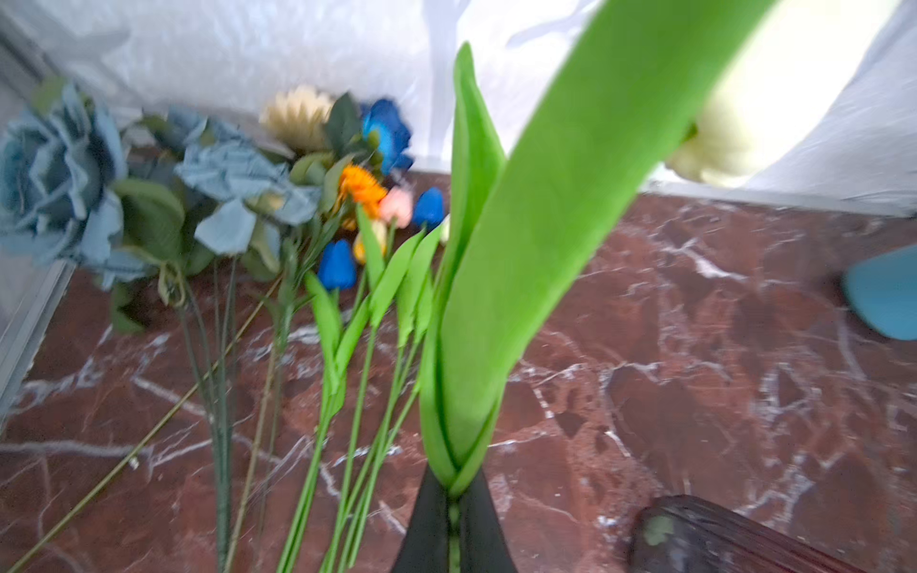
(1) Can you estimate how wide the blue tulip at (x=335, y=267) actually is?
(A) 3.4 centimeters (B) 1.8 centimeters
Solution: A
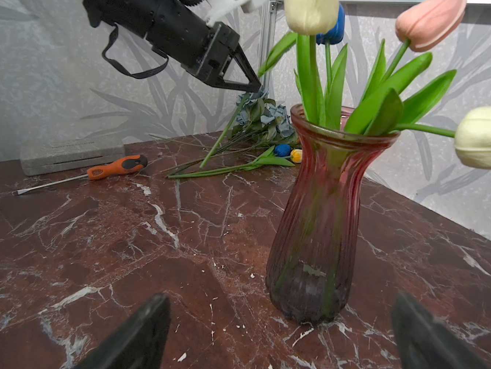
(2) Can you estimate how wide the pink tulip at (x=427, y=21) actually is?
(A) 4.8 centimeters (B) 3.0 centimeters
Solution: B
